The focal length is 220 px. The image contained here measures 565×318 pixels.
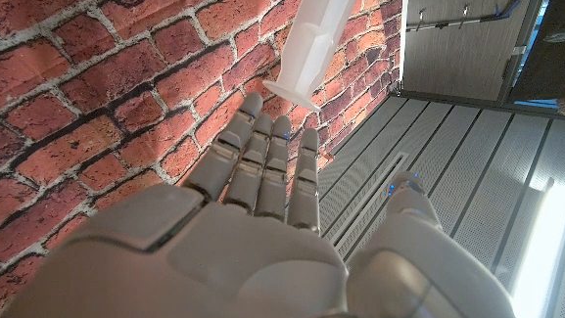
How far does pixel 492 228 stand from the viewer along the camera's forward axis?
1.140m

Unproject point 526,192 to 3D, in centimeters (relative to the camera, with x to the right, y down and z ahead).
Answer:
(142.6, 18.0, 121.2)

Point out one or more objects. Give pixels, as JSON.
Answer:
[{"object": "plunger", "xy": [288, 93]}]

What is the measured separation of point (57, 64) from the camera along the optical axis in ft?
1.365

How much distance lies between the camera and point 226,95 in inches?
23.96

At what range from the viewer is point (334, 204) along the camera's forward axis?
5.210ft

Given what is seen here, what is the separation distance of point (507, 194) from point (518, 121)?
69.8cm

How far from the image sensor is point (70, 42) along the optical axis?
409 mm

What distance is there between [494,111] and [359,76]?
64.01 inches

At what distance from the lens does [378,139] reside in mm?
1935

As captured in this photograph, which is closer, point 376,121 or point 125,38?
point 125,38

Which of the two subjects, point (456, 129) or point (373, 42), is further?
point (456, 129)

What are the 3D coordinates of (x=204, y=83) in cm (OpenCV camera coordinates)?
(-18.1, -16.2, 51.9)

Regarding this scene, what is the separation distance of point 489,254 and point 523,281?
0.143m

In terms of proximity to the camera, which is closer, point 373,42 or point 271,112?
point 271,112

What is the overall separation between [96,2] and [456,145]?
2.043m

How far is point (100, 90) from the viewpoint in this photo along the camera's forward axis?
0.446 meters

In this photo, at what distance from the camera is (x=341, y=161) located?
1885 mm
